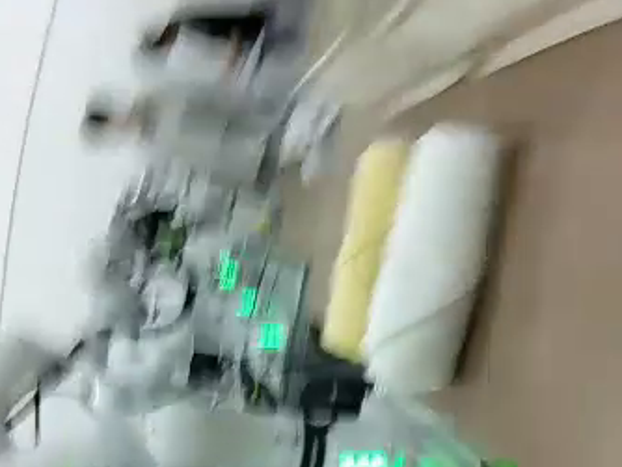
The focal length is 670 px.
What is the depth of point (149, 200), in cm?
115.0
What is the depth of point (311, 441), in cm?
104.9
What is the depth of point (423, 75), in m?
0.686
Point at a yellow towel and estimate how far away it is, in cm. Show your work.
Pixel: (377, 177)
Edges: (338, 354), (386, 140)
Apparent size = sqrt((386 - 338)**2 + (354 - 140)**2) = 219 px
True size ~ 23.5 cm
Distance from the camera = focal length * true size / apparent size = 670 * 23.5 / 219 = 71.9 cm
